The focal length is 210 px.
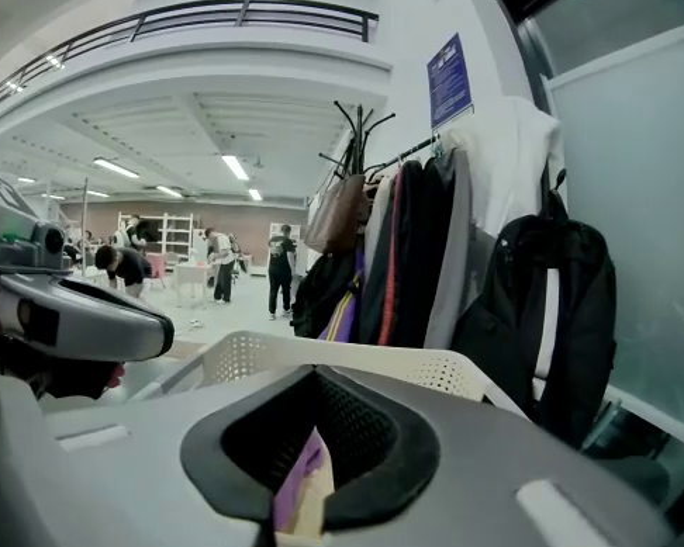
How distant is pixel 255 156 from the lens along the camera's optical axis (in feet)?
10.261

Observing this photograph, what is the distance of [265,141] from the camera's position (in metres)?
2.761

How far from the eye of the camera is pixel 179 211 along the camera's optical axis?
395.1cm

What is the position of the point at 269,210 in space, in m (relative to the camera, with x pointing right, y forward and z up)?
(-1.630, 4.518, 1.434)

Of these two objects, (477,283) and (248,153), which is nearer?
(477,283)

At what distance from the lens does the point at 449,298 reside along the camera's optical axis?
52.2 cm

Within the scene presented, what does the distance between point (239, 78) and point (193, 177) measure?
12.129 ft

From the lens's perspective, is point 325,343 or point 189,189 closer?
point 325,343

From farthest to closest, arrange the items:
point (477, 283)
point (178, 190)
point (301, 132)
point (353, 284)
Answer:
point (178, 190) → point (301, 132) → point (353, 284) → point (477, 283)

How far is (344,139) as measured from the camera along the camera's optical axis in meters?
2.533

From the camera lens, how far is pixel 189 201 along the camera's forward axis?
13.031 ft

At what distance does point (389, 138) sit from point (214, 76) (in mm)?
1489

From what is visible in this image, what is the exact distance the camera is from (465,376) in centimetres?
26.9

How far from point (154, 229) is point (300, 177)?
3.639 metres

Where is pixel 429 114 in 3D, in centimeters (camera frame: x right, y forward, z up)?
(49.8, 95.3, 84.4)

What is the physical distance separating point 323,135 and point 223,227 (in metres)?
3.135

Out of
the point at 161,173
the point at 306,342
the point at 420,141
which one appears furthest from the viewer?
the point at 161,173

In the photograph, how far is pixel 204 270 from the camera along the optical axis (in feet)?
11.364

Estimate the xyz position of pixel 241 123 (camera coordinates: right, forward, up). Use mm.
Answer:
(-1277, 2208, 1968)

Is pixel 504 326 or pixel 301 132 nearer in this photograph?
pixel 504 326

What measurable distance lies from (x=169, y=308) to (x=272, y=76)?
3.939 m

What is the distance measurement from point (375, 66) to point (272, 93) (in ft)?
3.014

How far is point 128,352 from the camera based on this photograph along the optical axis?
0.074 metres
